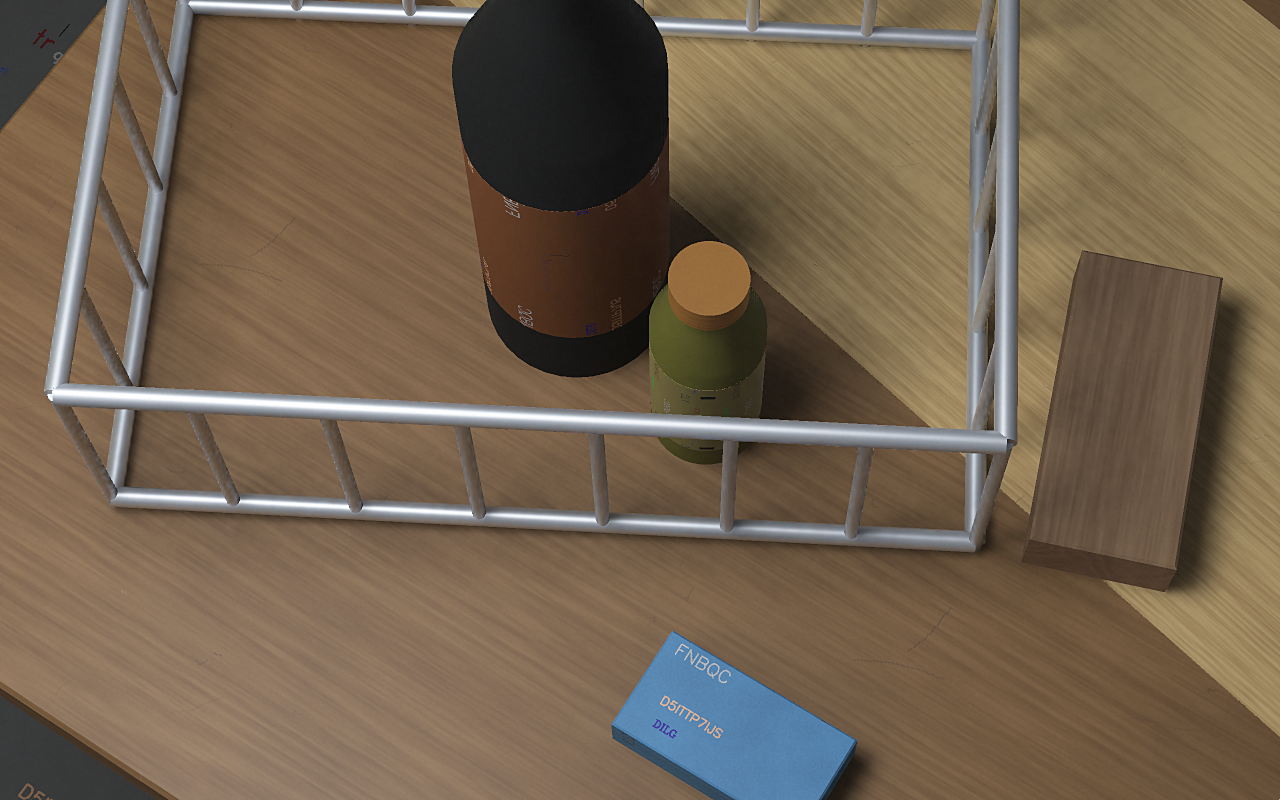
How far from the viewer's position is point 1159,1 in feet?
3.742

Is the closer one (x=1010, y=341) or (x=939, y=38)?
(x=1010, y=341)

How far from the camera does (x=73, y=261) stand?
0.971m

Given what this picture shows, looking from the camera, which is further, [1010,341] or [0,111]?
[0,111]

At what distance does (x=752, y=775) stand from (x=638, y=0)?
33.6cm

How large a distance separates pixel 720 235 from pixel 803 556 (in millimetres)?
146

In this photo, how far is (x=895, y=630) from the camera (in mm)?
1032

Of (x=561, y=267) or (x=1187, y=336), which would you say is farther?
(x=1187, y=336)

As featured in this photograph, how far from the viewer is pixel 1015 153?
98.4 centimetres

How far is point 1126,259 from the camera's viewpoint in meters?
1.061

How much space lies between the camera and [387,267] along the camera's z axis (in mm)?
1097

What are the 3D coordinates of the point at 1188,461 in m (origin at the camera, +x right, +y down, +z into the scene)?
(0.215, 0.024, 1.026)

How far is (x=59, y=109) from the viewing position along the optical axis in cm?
112.8

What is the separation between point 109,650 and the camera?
103.3cm

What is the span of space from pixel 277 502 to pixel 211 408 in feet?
0.341

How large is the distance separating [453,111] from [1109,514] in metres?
0.330

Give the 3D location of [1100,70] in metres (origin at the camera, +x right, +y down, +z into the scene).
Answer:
(0.198, -0.142, 1.128)
